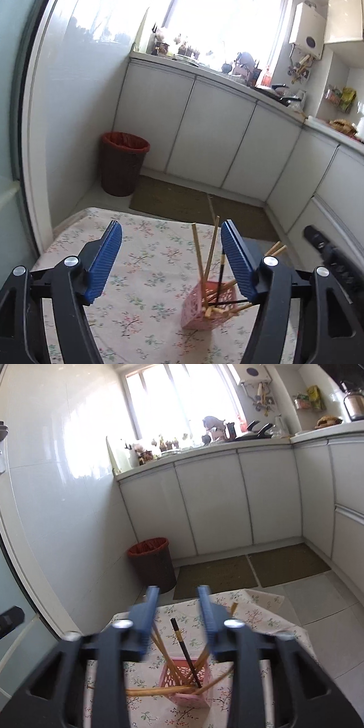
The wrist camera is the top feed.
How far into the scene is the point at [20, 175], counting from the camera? about 0.231 metres
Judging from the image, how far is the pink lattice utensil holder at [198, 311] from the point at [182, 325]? about 0.086 metres
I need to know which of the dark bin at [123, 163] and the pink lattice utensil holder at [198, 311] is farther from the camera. the dark bin
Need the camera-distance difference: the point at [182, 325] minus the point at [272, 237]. about -0.828 metres
